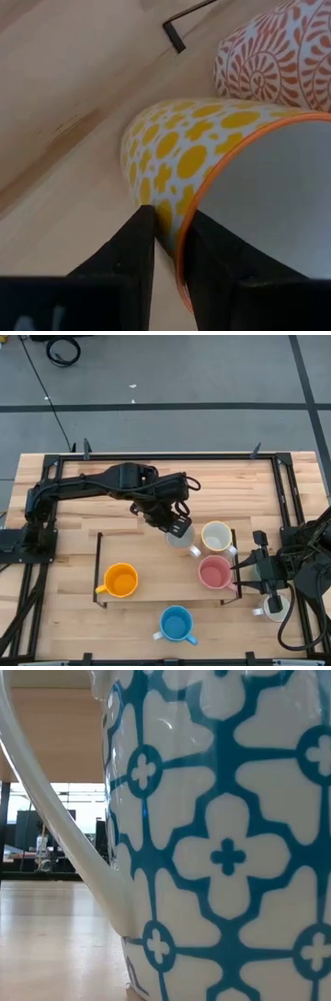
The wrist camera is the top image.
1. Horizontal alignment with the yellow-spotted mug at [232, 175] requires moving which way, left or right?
right
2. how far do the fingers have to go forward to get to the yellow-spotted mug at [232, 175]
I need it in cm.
4.9
